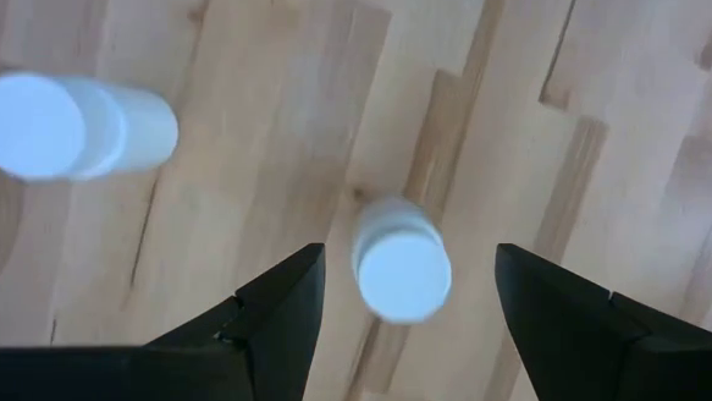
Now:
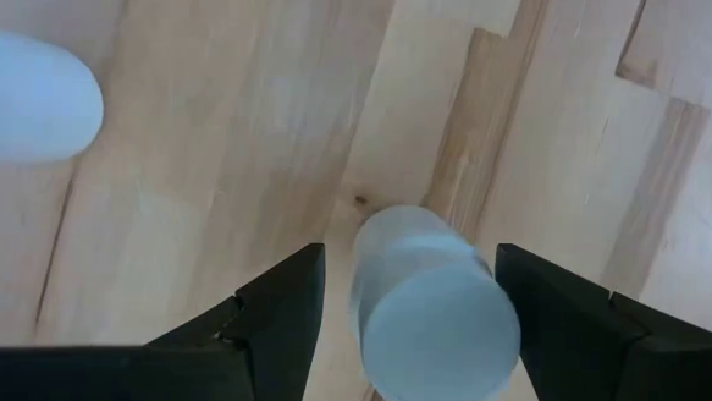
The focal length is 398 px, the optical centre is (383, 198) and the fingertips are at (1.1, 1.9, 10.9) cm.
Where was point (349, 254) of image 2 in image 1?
[350, 233]
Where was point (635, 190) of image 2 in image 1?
[555, 184]
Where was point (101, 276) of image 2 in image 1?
[176, 252]
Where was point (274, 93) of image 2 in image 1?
[295, 119]
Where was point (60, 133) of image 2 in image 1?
[149, 151]
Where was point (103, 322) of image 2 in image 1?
[177, 285]
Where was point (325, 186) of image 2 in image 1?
[332, 185]
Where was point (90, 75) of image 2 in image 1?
[169, 109]
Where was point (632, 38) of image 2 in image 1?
[551, 74]
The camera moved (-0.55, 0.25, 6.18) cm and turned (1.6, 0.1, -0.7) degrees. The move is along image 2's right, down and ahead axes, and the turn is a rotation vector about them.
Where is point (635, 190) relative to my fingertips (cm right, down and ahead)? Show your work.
In image 1: (555, 184)
Lens distortion: small
Corrected for the turn = (555, 184) rotated by (-1.6, -0.1, 0.7) degrees = (554, 197)
Disparity in x = 554 − 635 = -81 px
Pixels from centre = 554 − 383 = 171 px
Depth = (focal length × move right − pixels from centre × move ahead) ÷ disparity = (398 × (-0.55) − 171 × 6.18) ÷ (-81) = (-218.9 − 1056.78) ÷ (-81) = -1275.68 ÷ (-81) = 15.7 cm
Right of the camera = (x − centre x) × depth ÷ focal length = (635 − 383) × 15.7 ÷ 398 = 9.9 cm
Down from the camera = (y − centre y) × depth ÷ focal length = (190 − 198) × 15.7 ÷ 398 = -0.3 cm
From the fingertips = (right, down, depth) − fingertips = (9.9, -0.3, 15.7) − (1.1, 1.9, 10.9) = (8.8, -2.2, 4.8) cm
Between the fingers? no
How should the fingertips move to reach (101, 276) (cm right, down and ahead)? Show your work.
In image 1: (176, 252)
Lens distortion: small
Corrected for the turn = (176, 252) rotated by (-1.6, -0.1, 0.7) degrees = (174, 261)
Disparity in x = 174 − 101 = 73 px
Pixels from centre = 174 − 383 = -209 px
Depth = (focal length × move right − pixels from centre × move ahead) ÷ disparity = (398 × (-0.55) − (-209) × 6.18) ÷ 73 = (-218.9 − (-1291.62)) ÷ 73 = 1072.72 ÷ 73 = 14.7 cm
Right of the camera = (x − centre x) × depth ÷ focal length = (101 − 383) × 14.7 ÷ 398 = -10.4 cm
Down from the camera = (y − centre y) × depth ÷ focal length = (276 − 198) × 14.7 ÷ 398 = 2.9 cm
From the fingertips = (right, down, depth) − fingertips = (-10.4, 2.9, 14.7) − (1.1, 1.9, 10.9) = (-11.5, 1.0, 3.8) cm
Between the fingers? no
